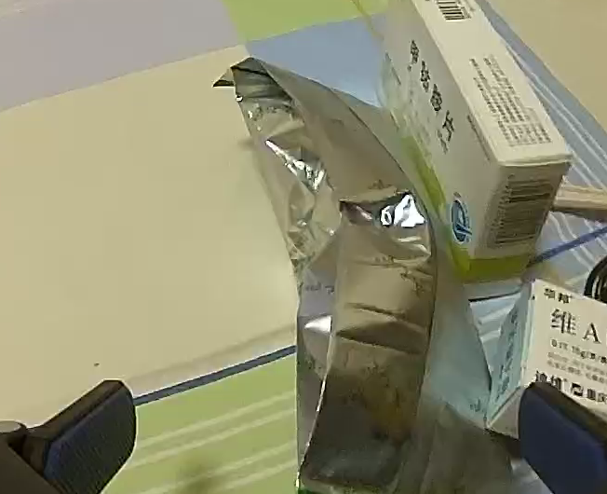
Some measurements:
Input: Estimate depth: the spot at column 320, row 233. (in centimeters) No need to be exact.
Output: 19
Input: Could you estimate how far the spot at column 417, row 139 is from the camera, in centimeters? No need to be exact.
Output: 27
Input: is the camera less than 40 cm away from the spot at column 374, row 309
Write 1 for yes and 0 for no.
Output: 1
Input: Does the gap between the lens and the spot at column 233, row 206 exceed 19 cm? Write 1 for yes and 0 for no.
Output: 1
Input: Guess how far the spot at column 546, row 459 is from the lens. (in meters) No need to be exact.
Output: 0.12
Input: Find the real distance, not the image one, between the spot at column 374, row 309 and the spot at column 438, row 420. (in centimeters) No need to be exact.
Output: 3
